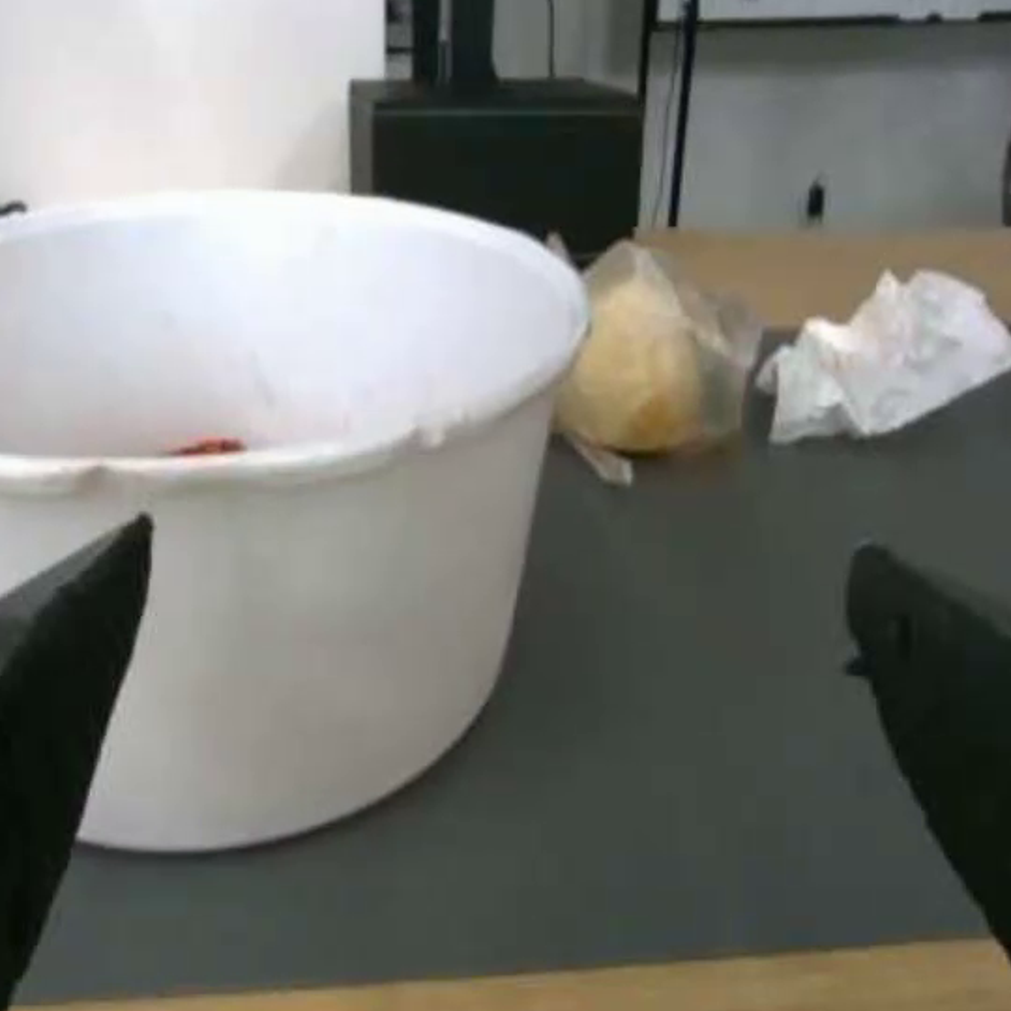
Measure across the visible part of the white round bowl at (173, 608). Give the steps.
Physical span ≈ 21.5 cm
Edge pixels: (173, 193), (173, 850)
Span in pixels = 850 - 193 = 657 px
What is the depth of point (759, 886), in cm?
23.0
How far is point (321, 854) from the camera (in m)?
0.24
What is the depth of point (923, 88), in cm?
305.3
